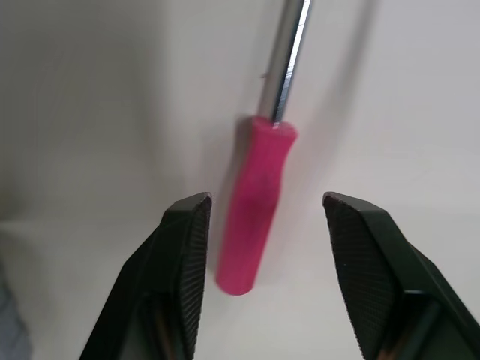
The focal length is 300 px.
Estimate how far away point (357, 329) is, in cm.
7.7
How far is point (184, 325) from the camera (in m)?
0.066
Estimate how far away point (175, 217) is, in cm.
7.7
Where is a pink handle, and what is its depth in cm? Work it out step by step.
Position in the image: (253, 202)
Opposite edges: (231, 201), (274, 213)
Apparent size = sqrt((274 - 231)^2 + (213 - 201)^2) = 45 px
Physical size: about 1.9 cm
Distance from the camera = focal length * physical size / apparent size = 300 * 1.9 / 45 = 12.7 cm
